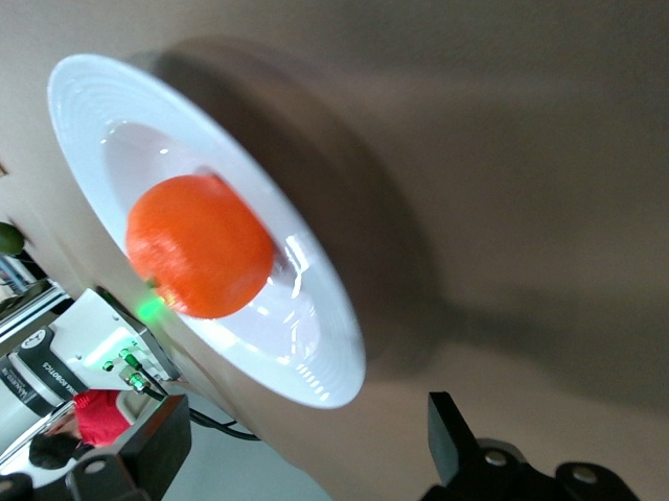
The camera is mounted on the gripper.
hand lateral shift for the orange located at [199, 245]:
Left: 2.0 in
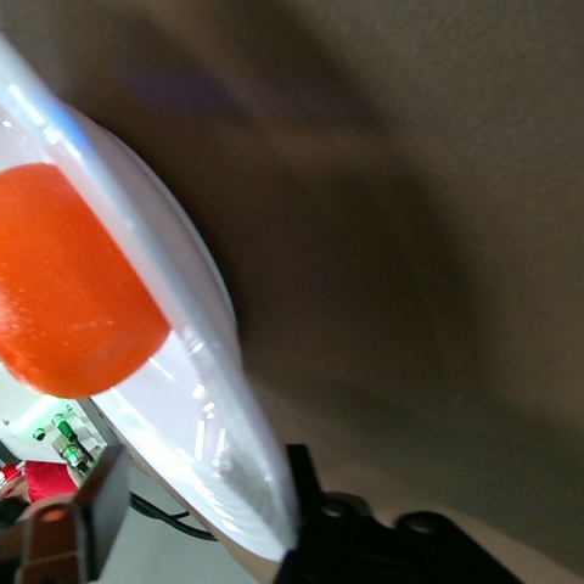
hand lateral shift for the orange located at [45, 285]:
Left: 1.5 in
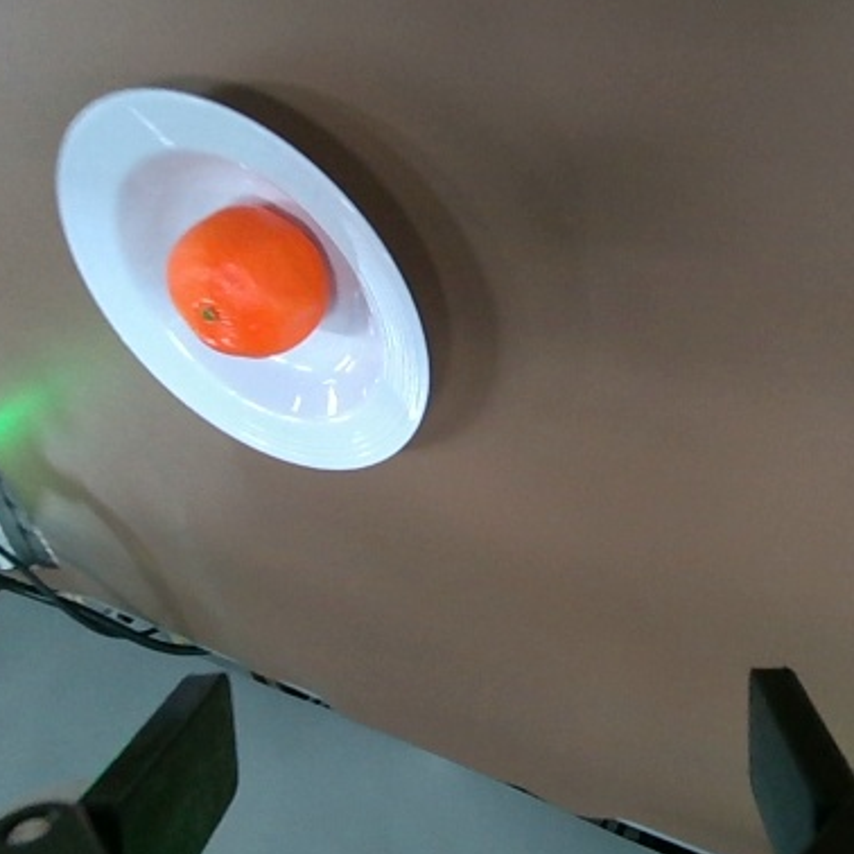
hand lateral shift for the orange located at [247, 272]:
Left: 5.0 in
